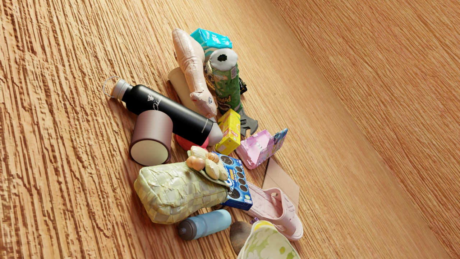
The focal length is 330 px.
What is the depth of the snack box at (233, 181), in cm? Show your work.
Edges: (212, 152), (248, 210)
True span across the line of sight ≈ 15.2 cm
Span in the image = √((248 - 212)² + (210 - 152)²) = 68 px
Depth = focal length × true span / span in the image = 330 × 15.2 / 68 = 73.8 cm
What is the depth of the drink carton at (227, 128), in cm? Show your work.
Edges: (231, 108), (226, 155)
True span across the line of sight ≈ 12.6 cm
Span in the image = √((231 - 226)² + (155 - 108)²) = 47 px
Depth = focal length × true span / span in the image = 330 × 12.6 / 47 = 88.5 cm
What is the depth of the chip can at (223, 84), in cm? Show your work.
Edges: (219, 48), (224, 113)
True span across the line of sight ≈ 17.5 cm
Span in the image = √((224 - 219)² + (113 - 48)²) = 65 px
Depth = focal length × true span / span in the image = 330 × 17.5 / 65 = 88.8 cm
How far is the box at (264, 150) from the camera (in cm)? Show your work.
Edges: (241, 160), (286, 128)
True span across the line of sight ≈ 16.5 cm
Span in the image = √((286 - 241)² + (160 - 128)²) = 55 px
Depth = focal length × true span / span in the image = 330 × 16.5 / 55 = 99.0 cm
